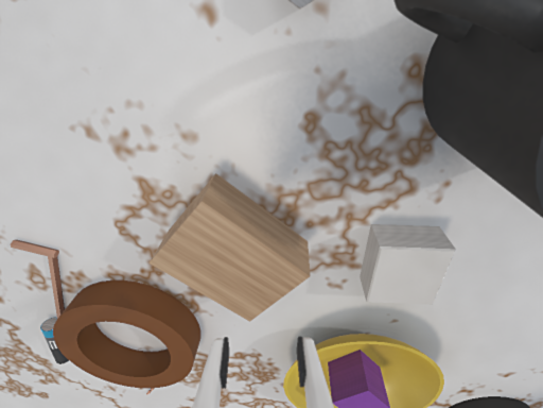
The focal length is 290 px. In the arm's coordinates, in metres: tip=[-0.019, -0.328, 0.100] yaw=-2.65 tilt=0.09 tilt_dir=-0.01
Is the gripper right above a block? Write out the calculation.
Block: at (233, 251)
Spot straight below the gripper: (274, 215)
Offset right in the image ≈ -0.021 m
Offset up in the image ≈ -0.003 m
Image right, in the arm's axes = (cos(yaw), sin(yaw)) = (cos(-2.65), sin(-2.65)) = (-0.882, -0.472)
Image up, in the arm's axes = (-sin(yaw), cos(yaw)) = (0.472, -0.882)
Move = offset right · image right + offset up · image up = -0.021 · (-0.882, -0.472) + (-0.003) · (0.472, -0.882) = (0.017, 0.013) m
New position = tip + move = (-0.019, -0.328) + (0.017, 0.013) = (-0.002, -0.315) m
Length of the move = √(0.017² + 0.013²) = 0.021 m
Lined up (within 0.02 m)? 0.021 ≥ 0.02, so no
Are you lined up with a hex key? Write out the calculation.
Hex key: at (52, 266)
Spot straight below the gripper: (274, 215)
Offset right in the image ≈ -0.165 m
Offset up in the image ≈ -0.051 m
Image right, in the arm's axes = (cos(yaw), sin(yaw)) = (cos(-2.65), sin(-2.65)) = (-0.882, -0.472)
Image up, in the arm's axes = (-sin(yaw), cos(yaw)) = (0.472, -0.882)
Move = offset right · image right + offset up · image up = -0.165 · (-0.882, -0.472) + (-0.051) · (0.472, -0.882) = (0.121, 0.123) m
New position = tip + move = (-0.019, -0.328) + (0.121, 0.123) = (0.102, -0.205) m
Length of the move = √(0.121² + 0.123²) = 0.173 m
Lined up (within 0.02 m)? 0.173 ≥ 0.02, so no
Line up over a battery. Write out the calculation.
Battery: at (48, 335)
Spot straight below the gripper: (274, 215)
Offset right in the image ≈ -0.190 m
Offset up in the image ≈ -0.124 m
Image right, in the arm's axes = (cos(yaw), sin(yaw)) = (cos(-2.65), sin(-2.65)) = (-0.882, -0.472)
Image up, in the arm's axes = (-sin(yaw), cos(yaw)) = (0.472, -0.882)
Move = offset right · image right + offset up · image up = -0.190 · (-0.882, -0.472) + (-0.124) · (0.472, -0.882) = (0.109, 0.199) m
New position = tip + move = (-0.019, -0.328) + (0.109, 0.199) = (0.090, -0.129) m
Length of the move = √(0.109² + 0.199²) = 0.227 m
Lined up already (within 0.02 m)? 0.227 ≥ 0.02, so no
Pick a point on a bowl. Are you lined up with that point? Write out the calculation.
Bowl: at (393, 363)
Spot straight below the gripper: (274, 215)
Offset right in the image ≈ 0.110 m
Offset up in the image ≈ -0.148 m
Image right, in the arm's axes = (cos(yaw), sin(yaw)) = (cos(-2.65), sin(-2.65)) = (-0.882, -0.472)
Image up, in the arm's axes = (-sin(yaw), cos(yaw)) = (0.472, -0.882)
Move = offset right · image right + offset up · image up = 0.110 · (-0.882, -0.472) + (-0.148) · (0.472, -0.882) = (-0.167, 0.079) m
New position = tip + move = (-0.019, -0.328) + (-0.167, 0.079) = (-0.186, -0.249) m
Length of the move = √((-0.167)² + 0.079²) = 0.185 m
Lined up (within 0.02 m)? 0.185 ≥ 0.02, so no
